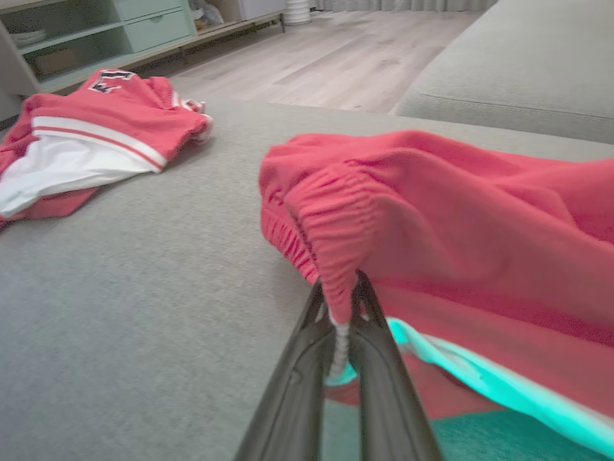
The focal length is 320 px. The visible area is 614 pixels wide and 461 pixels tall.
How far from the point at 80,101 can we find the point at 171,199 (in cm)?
15.8

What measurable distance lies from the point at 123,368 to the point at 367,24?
3152 millimetres

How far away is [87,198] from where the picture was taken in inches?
11.02

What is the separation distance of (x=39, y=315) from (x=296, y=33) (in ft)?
9.835

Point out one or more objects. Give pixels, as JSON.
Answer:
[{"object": "crumpled red fabric shorts", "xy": [504, 237]}]

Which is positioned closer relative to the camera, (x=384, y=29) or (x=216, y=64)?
(x=216, y=64)

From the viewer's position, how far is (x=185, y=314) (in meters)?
0.171

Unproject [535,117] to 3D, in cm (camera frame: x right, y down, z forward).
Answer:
(32.3, -16.1, 42.5)

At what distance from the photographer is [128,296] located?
189 millimetres

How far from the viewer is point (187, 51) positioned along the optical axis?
2.554 meters

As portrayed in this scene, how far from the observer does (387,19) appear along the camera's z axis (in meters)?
2.818

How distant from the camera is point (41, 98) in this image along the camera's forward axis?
32.4 centimetres

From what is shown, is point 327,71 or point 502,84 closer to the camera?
point 502,84

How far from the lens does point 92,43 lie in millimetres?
1880

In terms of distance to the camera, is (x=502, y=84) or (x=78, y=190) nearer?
(x=78, y=190)

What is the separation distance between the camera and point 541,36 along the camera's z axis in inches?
22.25

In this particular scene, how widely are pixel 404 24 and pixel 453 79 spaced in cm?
257.6

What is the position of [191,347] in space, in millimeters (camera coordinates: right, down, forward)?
(-56, 58, 157)
